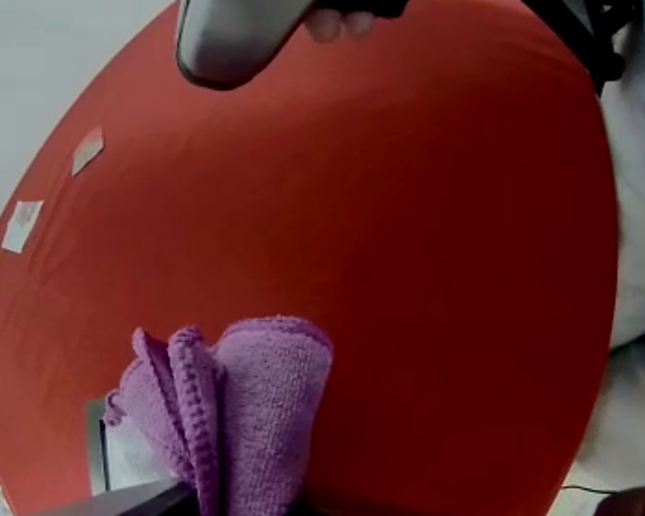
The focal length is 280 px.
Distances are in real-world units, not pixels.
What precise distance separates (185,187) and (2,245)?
0.40 metres

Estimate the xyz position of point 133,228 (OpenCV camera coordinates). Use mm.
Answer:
(-154, -34, 205)

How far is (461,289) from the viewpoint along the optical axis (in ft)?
0.46

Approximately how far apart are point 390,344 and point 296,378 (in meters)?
0.07

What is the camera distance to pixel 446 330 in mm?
132

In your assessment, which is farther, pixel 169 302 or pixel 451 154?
pixel 451 154

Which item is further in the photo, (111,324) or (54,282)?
(54,282)

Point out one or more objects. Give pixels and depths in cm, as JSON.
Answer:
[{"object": "cloth", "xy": [243, 418], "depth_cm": 7.0}]

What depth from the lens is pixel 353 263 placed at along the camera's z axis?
6.14 inches

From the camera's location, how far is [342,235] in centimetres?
16.5

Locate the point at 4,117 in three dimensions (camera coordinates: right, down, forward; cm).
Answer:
(-56.1, -34.4, 32.1)

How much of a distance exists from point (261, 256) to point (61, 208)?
30.4 centimetres

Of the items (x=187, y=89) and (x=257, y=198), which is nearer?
(x=257, y=198)

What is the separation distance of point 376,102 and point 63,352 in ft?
1.05

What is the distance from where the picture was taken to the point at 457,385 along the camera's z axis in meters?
0.12

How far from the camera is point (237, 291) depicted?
0.16 metres

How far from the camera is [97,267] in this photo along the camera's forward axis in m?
0.20

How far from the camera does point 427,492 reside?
3.83 inches
